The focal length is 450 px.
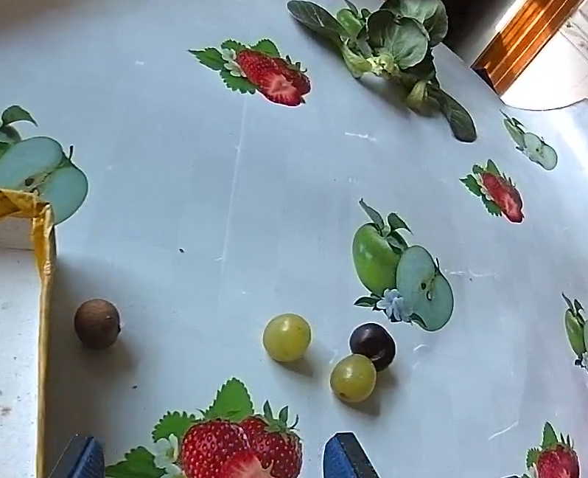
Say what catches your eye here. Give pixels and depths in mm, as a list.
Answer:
- yellow-rimmed box (48, 254): 163 mm
- brown longan (97, 322): 176 mm
- dark grape (372, 344): 238 mm

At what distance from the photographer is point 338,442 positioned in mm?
105

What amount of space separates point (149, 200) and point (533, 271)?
0.342 m

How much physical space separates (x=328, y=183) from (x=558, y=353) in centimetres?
25.3

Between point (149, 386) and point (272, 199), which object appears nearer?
point (149, 386)

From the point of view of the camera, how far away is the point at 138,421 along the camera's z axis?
0.177 meters

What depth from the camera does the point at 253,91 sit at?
306mm

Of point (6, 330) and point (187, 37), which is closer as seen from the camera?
point (6, 330)

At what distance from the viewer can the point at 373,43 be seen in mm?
401

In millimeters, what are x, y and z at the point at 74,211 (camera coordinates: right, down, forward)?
(-113, -18, 217)

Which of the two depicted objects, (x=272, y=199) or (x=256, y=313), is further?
(x=272, y=199)

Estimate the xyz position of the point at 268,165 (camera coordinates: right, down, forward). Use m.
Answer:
(-0.015, -0.046, 0.284)

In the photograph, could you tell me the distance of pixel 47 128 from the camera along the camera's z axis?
228 millimetres

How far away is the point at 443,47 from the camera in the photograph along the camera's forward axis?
493 millimetres

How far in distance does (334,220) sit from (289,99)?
0.099 m

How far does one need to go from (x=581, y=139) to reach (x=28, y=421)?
0.656 m

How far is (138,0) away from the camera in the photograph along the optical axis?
29.8 centimetres

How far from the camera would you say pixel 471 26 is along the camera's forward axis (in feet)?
8.098
